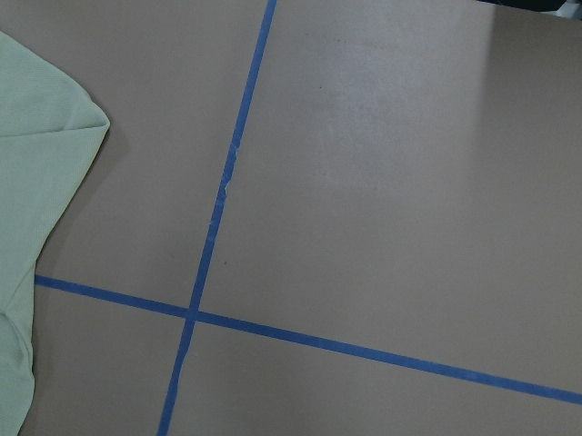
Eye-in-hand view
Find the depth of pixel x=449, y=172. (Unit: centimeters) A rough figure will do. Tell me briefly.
Approximately 44 centimetres.
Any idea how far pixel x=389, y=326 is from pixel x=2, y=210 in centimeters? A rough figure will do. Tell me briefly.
The distance is about 42 centimetres.
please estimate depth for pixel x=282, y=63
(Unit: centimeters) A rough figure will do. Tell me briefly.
The depth is 46 centimetres.
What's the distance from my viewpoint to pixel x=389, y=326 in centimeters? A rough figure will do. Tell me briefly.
I'd estimate 42 centimetres.
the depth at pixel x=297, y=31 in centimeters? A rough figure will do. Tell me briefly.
I'd estimate 47 centimetres.
